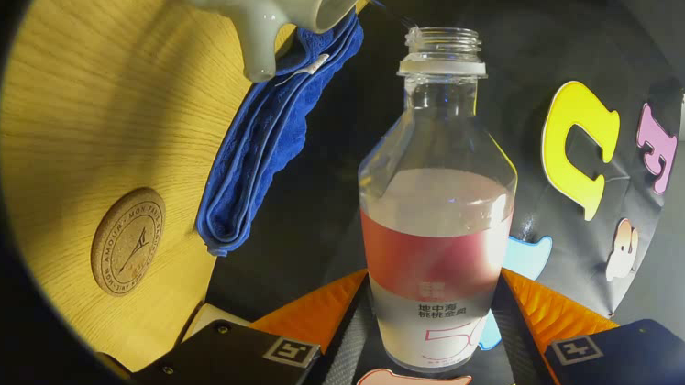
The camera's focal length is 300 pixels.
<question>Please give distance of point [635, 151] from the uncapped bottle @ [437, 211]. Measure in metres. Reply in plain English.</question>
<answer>The actual distance between point [635, 151] and the uncapped bottle @ [437, 211] is close to 0.902 metres.</answer>
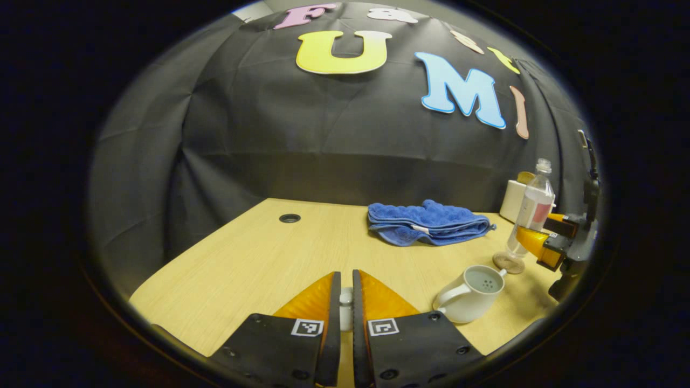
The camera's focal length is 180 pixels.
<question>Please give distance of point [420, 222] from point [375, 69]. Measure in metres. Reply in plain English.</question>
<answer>The actual distance between point [420, 222] and point [375, 69] is close to 0.550 metres.</answer>
